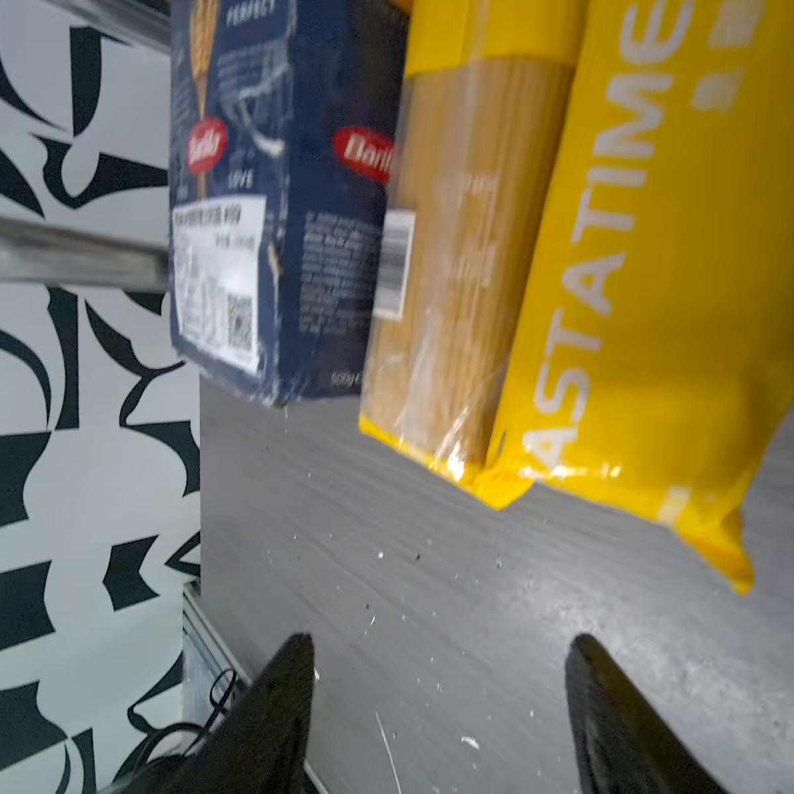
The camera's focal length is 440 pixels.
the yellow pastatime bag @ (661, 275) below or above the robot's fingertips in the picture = above
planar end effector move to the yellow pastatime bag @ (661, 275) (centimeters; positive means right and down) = [5.1, -6.5]
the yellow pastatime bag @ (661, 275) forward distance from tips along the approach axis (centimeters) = 4.7
